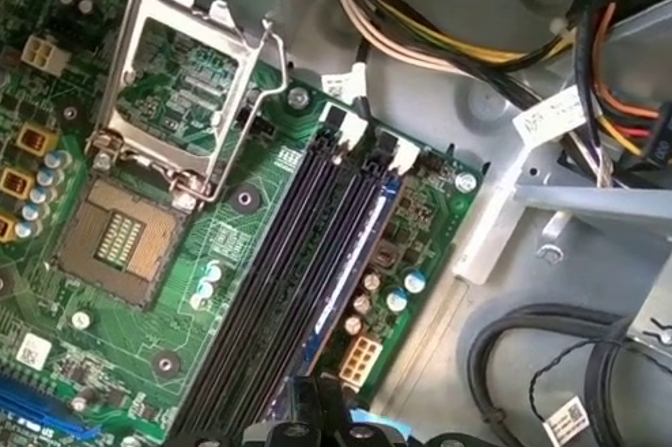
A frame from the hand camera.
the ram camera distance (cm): 19
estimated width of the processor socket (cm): 4
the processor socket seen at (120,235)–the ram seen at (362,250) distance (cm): 10
